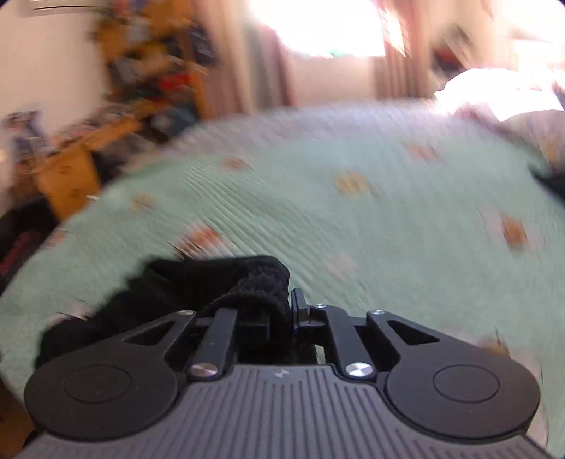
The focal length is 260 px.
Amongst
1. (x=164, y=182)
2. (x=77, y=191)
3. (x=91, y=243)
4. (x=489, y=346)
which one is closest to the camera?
(x=489, y=346)

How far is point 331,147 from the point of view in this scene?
0.866 metres

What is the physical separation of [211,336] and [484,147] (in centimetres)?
104.5

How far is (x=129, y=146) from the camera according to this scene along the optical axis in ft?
6.653

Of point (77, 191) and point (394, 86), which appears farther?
point (394, 86)

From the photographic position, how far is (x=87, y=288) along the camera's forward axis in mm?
414

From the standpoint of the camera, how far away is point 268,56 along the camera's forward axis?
2.040 meters

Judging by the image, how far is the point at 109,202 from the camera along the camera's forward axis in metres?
0.795

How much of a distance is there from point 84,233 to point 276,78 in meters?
2.143

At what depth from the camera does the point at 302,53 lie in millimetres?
2179

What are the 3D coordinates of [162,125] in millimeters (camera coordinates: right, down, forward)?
(-1127, -969, 2141)

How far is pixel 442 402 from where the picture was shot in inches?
1.56

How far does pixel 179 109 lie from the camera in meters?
2.108

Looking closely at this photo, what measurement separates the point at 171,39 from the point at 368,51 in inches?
74.22

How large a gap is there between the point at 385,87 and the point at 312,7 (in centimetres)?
114.6

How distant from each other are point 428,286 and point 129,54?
109.99 inches

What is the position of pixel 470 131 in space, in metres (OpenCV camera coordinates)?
(0.850, -0.447, 0.911)

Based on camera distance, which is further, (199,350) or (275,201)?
(275,201)

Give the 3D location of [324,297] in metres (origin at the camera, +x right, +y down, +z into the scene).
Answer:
(0.054, 0.089, 0.335)

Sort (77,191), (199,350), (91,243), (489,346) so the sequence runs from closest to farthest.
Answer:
1. (199,350)
2. (489,346)
3. (91,243)
4. (77,191)

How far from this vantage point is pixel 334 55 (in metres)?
2.138

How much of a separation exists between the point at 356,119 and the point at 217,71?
5.238 feet

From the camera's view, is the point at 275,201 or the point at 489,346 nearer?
the point at 489,346
